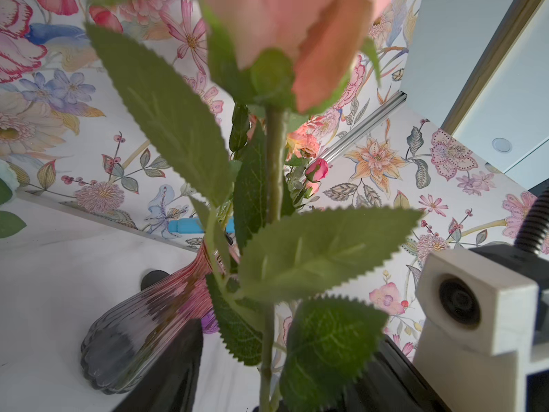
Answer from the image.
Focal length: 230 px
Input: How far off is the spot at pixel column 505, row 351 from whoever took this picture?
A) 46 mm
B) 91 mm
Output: B)
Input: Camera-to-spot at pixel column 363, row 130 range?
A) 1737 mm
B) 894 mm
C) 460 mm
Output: B)
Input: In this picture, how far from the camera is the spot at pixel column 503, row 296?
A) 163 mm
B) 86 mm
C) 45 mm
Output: B)
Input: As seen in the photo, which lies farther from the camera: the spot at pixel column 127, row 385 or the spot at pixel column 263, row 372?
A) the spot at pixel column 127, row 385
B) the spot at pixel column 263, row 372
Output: A)
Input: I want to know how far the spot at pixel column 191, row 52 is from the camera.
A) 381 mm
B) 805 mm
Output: A)
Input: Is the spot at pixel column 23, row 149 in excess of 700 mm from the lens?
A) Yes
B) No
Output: B)
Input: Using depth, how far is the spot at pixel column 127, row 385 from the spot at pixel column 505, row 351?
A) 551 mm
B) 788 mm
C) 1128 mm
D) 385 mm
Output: D)
